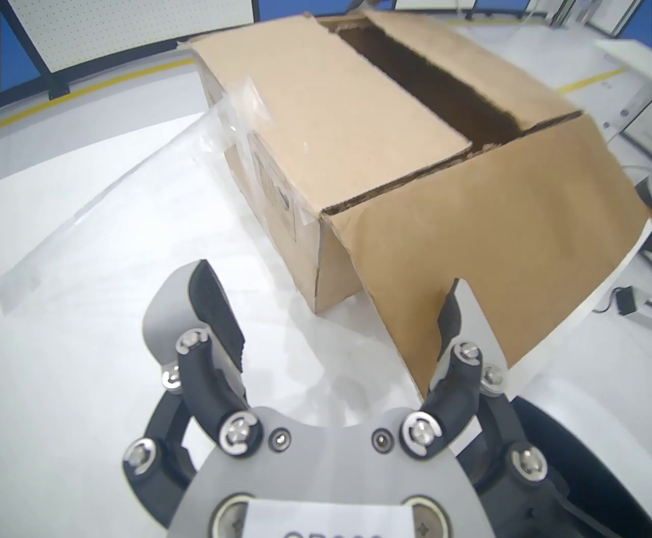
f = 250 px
Tell me: point (131, 47) or point (490, 408), which is nearer the camera?

Point (490, 408).

what depth is point (484, 248) at
[inches]

5.6 in.

Does point (479, 265) lie farther from the camera than point (260, 94)? Return a boolean.

False

In this picture, how far from the camera is point (257, 112) in inches?

6.3 in.

